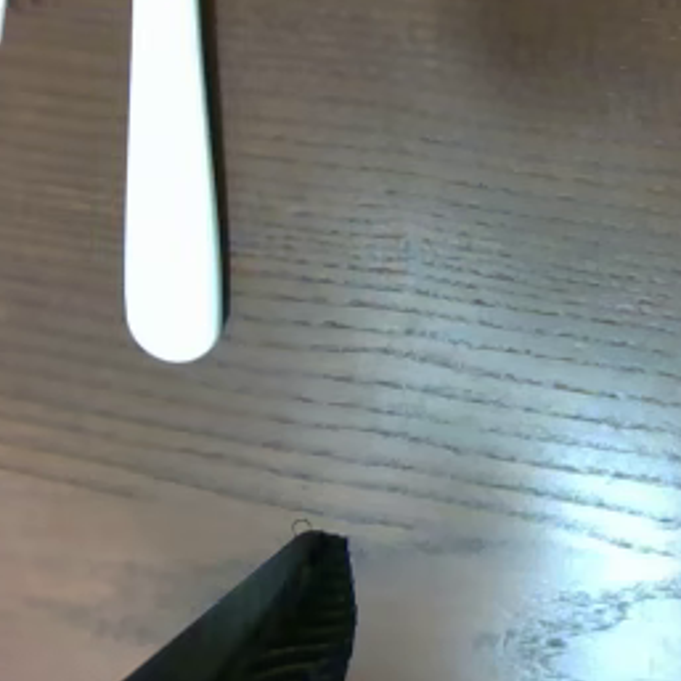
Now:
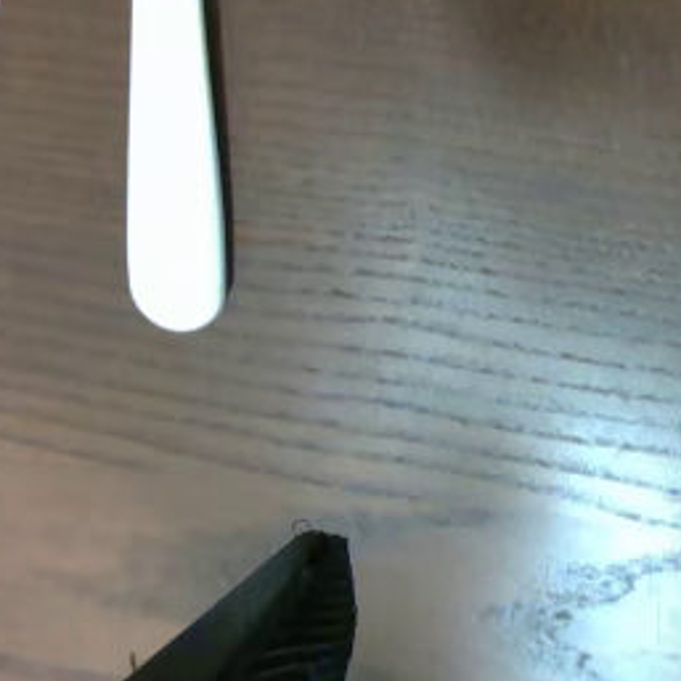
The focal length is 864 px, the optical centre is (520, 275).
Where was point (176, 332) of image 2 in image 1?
[172, 363]
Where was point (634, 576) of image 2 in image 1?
[627, 604]
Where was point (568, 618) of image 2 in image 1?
[561, 646]
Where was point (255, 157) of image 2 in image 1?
[252, 191]
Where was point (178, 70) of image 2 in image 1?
[177, 106]
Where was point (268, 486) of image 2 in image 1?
[263, 515]
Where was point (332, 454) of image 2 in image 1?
[326, 483]
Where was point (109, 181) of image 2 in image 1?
[108, 214]
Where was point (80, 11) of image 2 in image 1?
[81, 48]
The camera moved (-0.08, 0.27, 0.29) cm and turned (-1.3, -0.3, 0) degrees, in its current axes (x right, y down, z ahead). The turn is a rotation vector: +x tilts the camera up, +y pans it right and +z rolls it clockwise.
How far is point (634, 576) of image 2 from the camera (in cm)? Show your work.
Same point in image 1: (627, 604)
Lens distortion: small
With the camera's turn undone = (627, 604) rotated by (1.3, 0.3, 0) degrees = (631, 582)
Shift in y = 582 − 576 = 6 px, too small to triangulate
Depth by eye ≈ 22.4 cm
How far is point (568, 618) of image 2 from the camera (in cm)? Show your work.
Same point in image 1: (561, 646)
Lens distortion: small
With the camera's turn undone = (561, 646) rotated by (1.3, 0.3, 0) degrees = (565, 623)
Shift in y = 623 − 618 = 5 px, too small to triangulate
Depth by eye ≈ 23.0 cm
